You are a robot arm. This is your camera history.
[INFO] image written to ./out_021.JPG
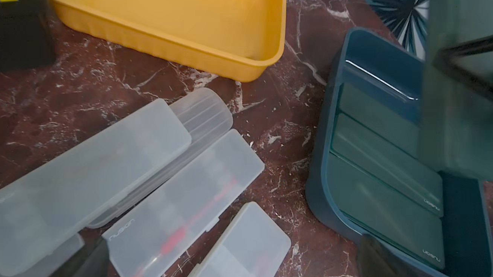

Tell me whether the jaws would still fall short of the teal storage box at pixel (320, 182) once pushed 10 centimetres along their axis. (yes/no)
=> yes
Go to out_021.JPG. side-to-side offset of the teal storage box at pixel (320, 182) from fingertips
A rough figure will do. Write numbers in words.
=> eleven centimetres to the right
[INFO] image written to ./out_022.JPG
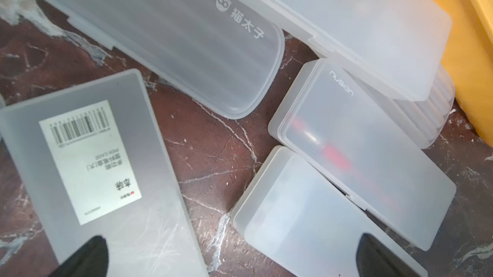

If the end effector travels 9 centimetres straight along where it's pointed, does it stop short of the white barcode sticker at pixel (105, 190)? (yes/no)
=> no
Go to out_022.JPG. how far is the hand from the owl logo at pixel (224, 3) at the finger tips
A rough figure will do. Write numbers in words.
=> thirteen centimetres
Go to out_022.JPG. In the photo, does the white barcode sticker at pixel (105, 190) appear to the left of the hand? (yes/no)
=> yes
